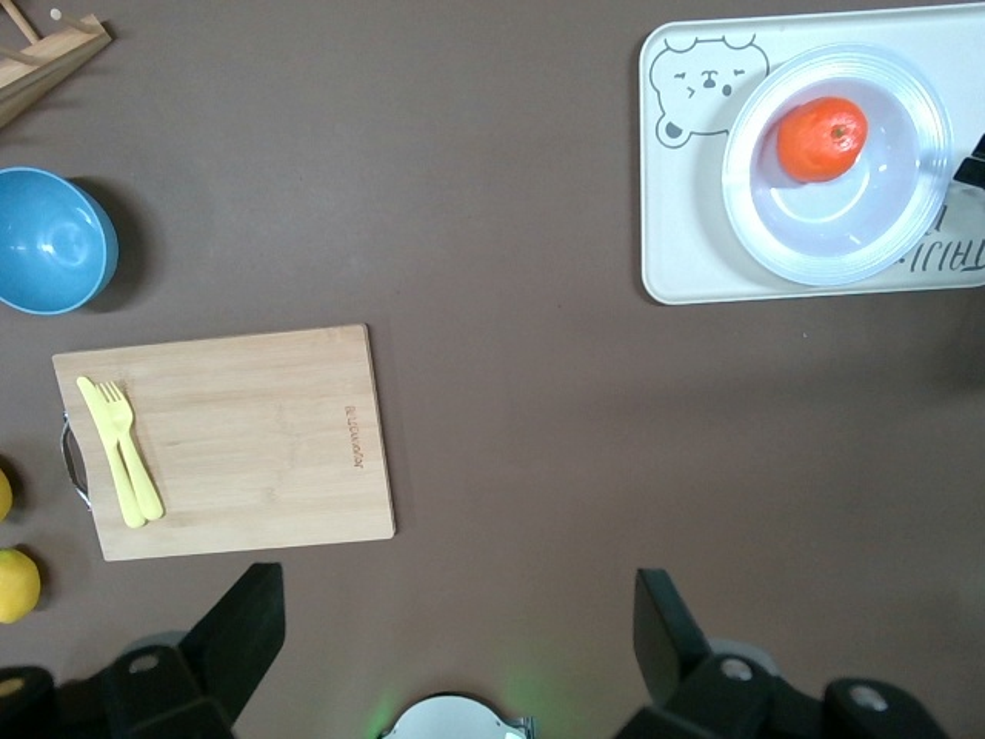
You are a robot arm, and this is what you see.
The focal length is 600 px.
Set down on a tray, which would leave more free space on it, the small orange seen at (822,134) or the plate seen at (836,231)?

the small orange

In a list sorted by increasing x-coordinate, would an object exactly at the image centre come after or before the small orange seen at (822,134)?

before

If someone wrote a plus sign in front of their answer for the length of the small orange seen at (822,134) minus the length of the wooden board seen at (257,434), did they err?

yes

If I poke the small orange seen at (822,134) on its left side, will it slide toward the centre of the photo?

no

